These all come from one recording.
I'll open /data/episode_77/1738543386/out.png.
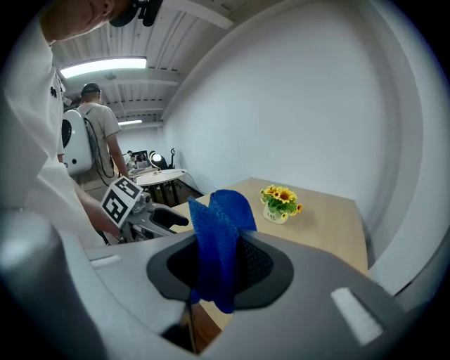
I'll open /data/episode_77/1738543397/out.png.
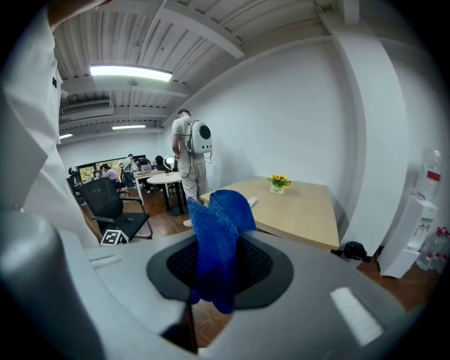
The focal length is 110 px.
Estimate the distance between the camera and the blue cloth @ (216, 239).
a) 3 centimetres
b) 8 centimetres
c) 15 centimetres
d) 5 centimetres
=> b) 8 centimetres
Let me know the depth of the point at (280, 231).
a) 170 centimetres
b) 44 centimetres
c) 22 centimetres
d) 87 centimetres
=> b) 44 centimetres
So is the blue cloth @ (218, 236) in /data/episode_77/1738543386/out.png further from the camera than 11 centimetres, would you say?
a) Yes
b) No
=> b) No
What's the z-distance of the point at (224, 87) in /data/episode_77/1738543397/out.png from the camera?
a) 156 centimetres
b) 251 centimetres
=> a) 156 centimetres
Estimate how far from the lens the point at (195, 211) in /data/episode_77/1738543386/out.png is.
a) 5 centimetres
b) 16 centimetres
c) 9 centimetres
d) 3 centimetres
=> c) 9 centimetres
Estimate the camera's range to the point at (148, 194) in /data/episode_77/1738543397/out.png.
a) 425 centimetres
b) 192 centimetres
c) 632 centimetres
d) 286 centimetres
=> d) 286 centimetres
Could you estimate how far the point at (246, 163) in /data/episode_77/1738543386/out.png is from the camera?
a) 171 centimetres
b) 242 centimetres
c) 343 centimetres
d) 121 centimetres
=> d) 121 centimetres
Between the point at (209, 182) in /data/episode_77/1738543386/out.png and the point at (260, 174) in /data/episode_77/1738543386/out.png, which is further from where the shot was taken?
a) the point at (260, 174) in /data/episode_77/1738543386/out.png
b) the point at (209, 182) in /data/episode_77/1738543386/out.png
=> b) the point at (209, 182) in /data/episode_77/1738543386/out.png
